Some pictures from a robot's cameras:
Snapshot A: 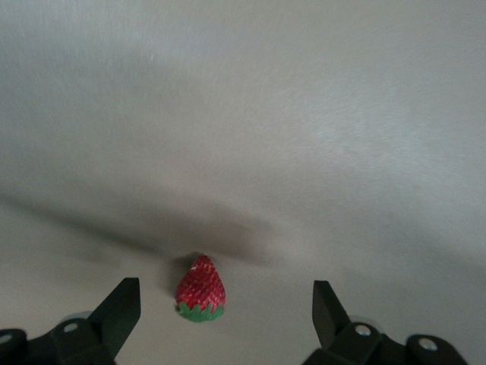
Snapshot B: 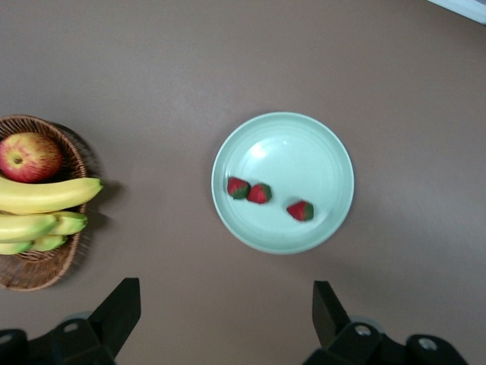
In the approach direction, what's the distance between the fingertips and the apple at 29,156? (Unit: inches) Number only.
9.5
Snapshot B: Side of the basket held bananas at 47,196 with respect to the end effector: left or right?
left
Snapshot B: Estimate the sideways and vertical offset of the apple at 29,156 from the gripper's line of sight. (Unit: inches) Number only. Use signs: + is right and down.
(-11.2, -3.2)
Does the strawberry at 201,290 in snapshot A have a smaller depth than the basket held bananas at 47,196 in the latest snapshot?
yes
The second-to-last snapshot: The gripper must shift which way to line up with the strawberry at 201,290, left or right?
left
